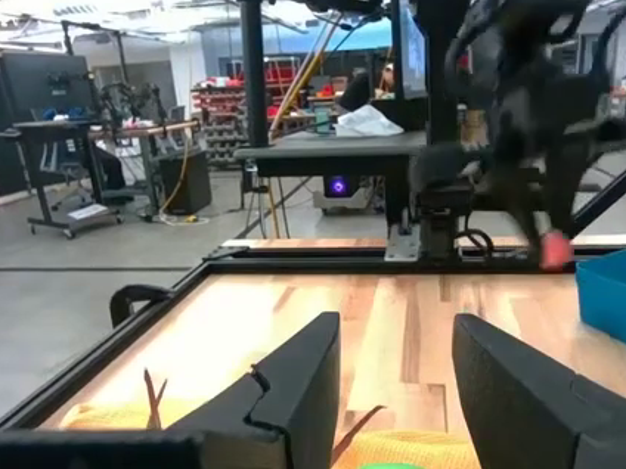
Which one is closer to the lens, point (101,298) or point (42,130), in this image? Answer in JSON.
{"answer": "point (101,298)"}
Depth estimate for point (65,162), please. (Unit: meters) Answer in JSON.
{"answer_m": 4.02}
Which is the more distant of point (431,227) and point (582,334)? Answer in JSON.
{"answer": "point (431,227)"}
